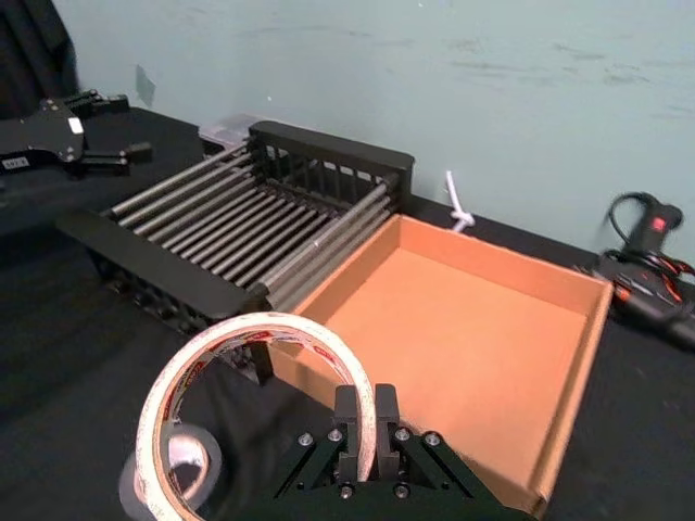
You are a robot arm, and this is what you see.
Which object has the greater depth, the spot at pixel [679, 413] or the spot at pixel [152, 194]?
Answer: the spot at pixel [152, 194]
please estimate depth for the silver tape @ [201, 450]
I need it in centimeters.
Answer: Depth: 26.3 centimeters.
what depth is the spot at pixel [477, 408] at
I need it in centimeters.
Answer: Close to 30.7 centimeters.
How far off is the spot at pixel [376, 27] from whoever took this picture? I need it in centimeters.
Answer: It's roughly 46.9 centimeters from the lens.
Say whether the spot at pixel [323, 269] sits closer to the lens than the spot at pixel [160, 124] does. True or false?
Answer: True.
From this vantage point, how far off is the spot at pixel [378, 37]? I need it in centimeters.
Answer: Approximately 47.3 centimeters.
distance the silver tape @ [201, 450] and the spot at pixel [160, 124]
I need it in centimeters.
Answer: Just about 68.4 centimeters.
